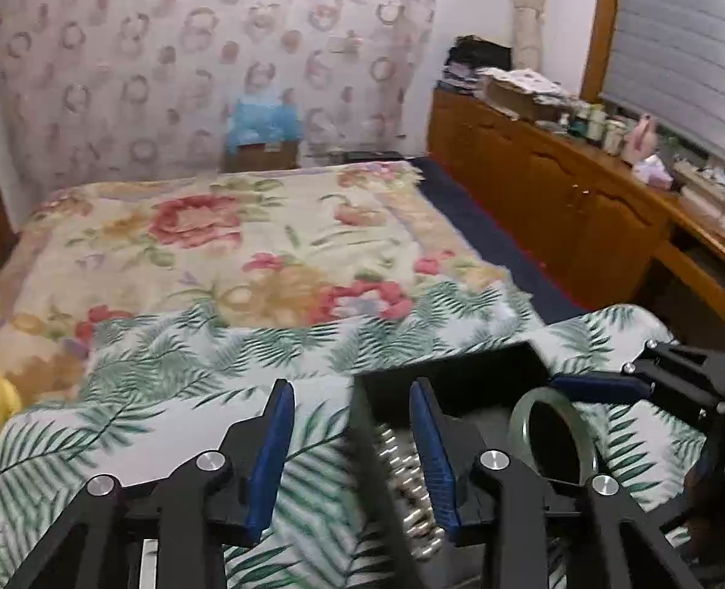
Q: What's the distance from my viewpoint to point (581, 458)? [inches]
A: Close to 6.8 in.
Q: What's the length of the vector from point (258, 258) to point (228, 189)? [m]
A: Estimated: 0.396 m.
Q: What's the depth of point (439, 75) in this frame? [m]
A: About 1.930 m.
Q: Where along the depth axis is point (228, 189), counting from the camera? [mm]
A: Its depth is about 1099 mm.
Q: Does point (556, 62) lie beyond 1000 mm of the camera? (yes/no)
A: Yes.
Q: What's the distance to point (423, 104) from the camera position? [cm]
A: Around 201.9 cm.
